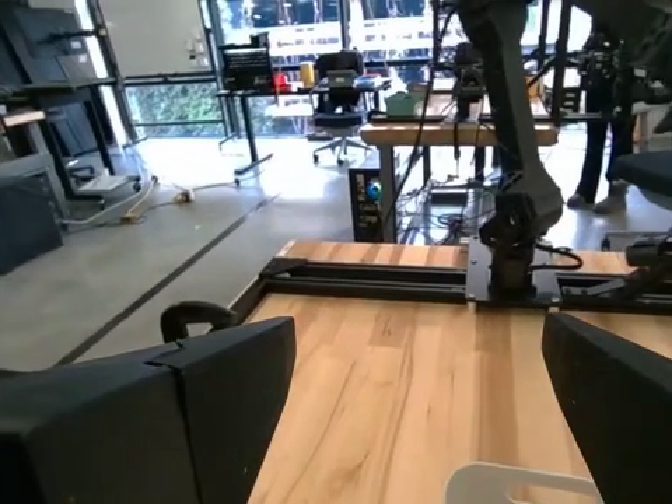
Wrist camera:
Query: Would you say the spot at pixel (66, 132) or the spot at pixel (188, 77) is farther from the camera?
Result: spot at pixel (188, 77)
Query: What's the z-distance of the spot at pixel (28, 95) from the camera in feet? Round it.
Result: 12
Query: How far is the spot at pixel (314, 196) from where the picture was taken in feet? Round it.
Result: 12
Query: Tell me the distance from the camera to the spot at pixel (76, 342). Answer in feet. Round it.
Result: 7
